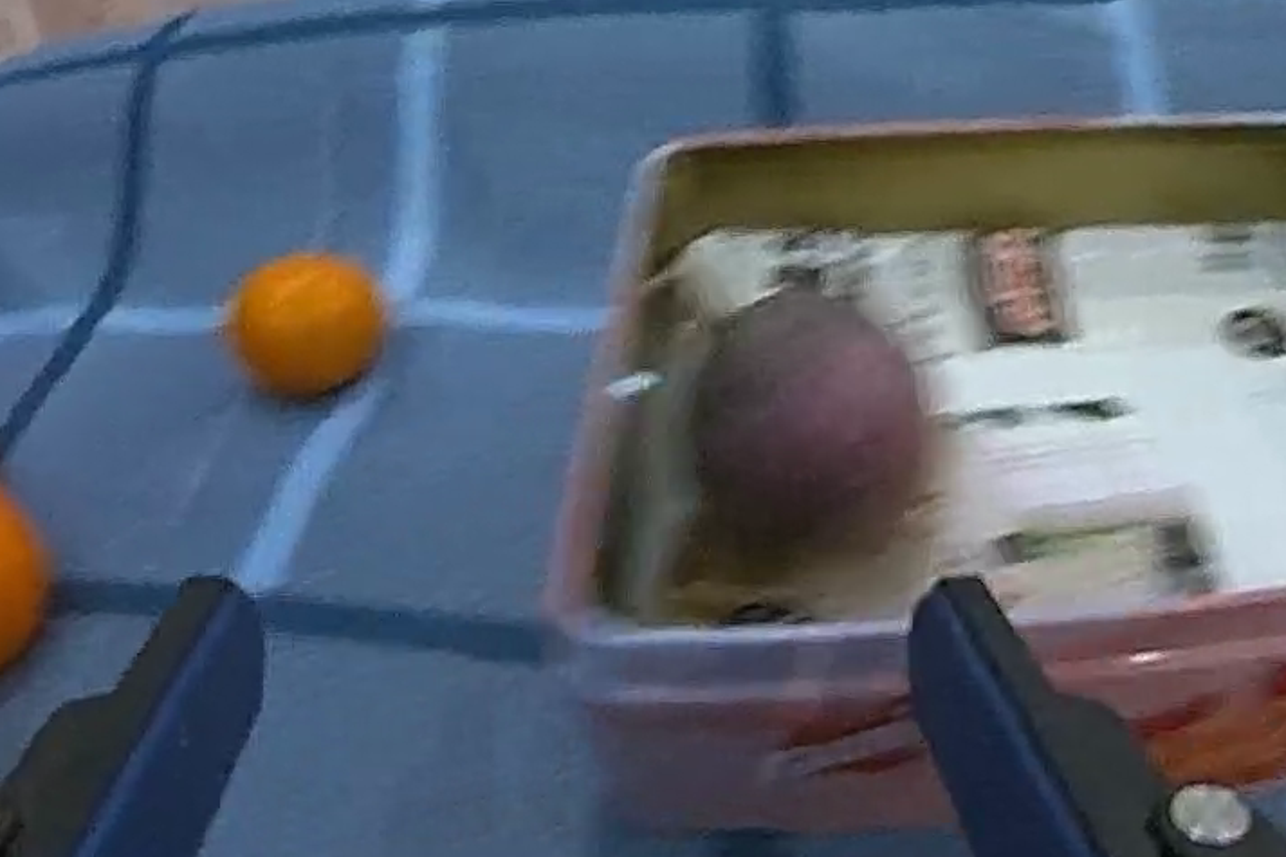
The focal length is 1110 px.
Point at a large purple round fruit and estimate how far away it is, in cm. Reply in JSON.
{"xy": [805, 408], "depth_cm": 18.3}
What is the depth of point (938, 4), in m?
0.303
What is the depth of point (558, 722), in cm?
18.6
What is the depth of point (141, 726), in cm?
8.4
